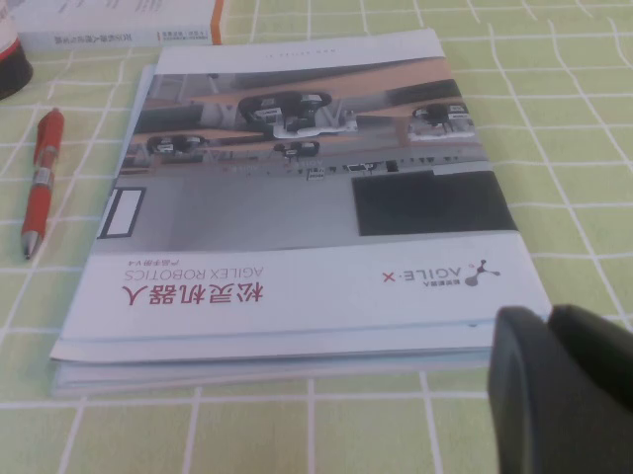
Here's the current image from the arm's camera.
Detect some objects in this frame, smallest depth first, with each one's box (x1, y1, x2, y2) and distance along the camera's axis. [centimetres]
- white book: [51, 30, 551, 394]; 32.2 cm
- red pen: [22, 108, 64, 260]; 39.9 cm
- white book: [8, 0, 228, 50]; 50.1 cm

